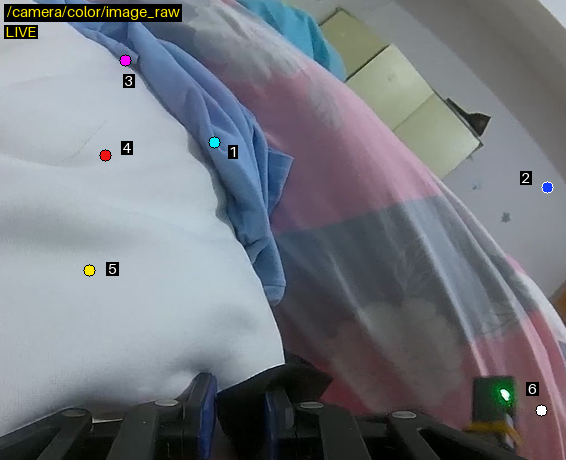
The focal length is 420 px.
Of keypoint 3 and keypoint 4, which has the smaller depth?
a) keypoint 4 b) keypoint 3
a
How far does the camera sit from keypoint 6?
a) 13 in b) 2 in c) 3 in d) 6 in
a
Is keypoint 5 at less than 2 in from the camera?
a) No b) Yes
a
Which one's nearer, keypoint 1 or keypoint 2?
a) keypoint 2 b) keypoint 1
b
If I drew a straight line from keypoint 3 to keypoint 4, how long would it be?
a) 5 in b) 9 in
a
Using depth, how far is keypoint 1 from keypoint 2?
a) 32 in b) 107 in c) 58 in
b
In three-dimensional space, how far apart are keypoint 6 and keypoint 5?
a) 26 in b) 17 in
b
